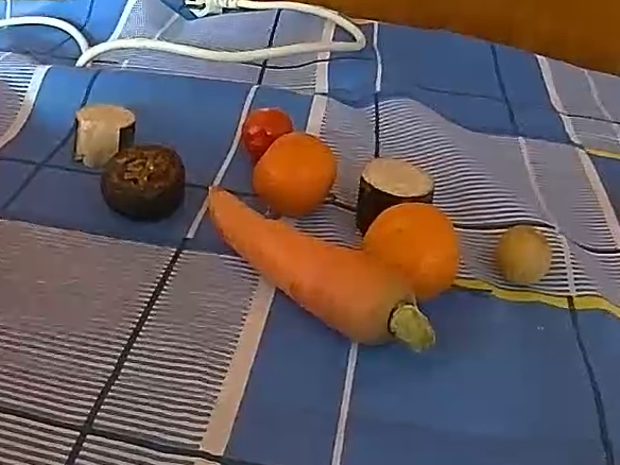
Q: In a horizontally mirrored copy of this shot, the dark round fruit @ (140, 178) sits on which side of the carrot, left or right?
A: right
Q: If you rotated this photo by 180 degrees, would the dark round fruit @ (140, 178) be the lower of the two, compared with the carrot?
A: yes
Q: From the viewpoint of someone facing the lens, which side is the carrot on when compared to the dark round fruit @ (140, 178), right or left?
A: left
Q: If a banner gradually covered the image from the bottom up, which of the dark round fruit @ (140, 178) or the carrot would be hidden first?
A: the carrot
